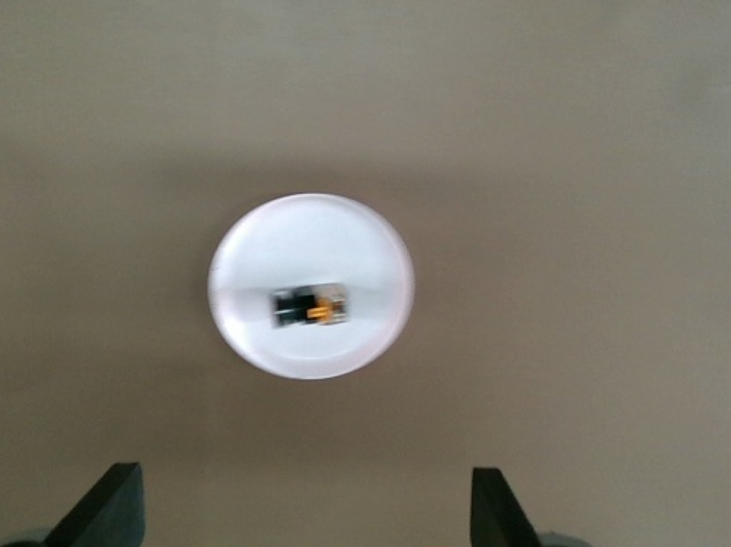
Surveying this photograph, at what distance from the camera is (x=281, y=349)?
0.55 metres

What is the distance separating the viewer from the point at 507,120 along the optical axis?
51.5cm

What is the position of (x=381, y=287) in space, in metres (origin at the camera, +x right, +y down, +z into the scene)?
(0.015, 0.014, 0.547)

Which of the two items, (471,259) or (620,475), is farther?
(620,475)

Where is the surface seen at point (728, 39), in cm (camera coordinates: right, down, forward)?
(33.0, -21.2, 51.5)

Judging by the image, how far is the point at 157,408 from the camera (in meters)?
0.56

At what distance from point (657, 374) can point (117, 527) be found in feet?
2.03

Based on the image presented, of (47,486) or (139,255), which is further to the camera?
(47,486)

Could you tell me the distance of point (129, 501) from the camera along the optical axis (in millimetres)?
140

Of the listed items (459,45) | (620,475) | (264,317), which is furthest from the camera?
(620,475)

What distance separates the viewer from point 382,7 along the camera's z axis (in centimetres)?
47.4

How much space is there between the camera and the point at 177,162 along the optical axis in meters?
0.49

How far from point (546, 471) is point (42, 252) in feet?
1.89

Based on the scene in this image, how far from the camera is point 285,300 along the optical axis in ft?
1.68

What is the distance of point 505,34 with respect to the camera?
19.36 inches

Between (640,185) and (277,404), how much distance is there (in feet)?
1.39

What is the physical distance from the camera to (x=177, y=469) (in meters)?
0.59

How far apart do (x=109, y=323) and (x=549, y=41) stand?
48.2 centimetres

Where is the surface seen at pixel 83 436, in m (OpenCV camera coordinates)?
(-0.291, 0.168, 0.564)

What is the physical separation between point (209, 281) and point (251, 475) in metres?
0.23

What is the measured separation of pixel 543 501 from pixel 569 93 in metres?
0.45

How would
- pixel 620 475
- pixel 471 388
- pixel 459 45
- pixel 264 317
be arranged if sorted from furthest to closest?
pixel 620 475
pixel 471 388
pixel 264 317
pixel 459 45

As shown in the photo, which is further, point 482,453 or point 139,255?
point 482,453
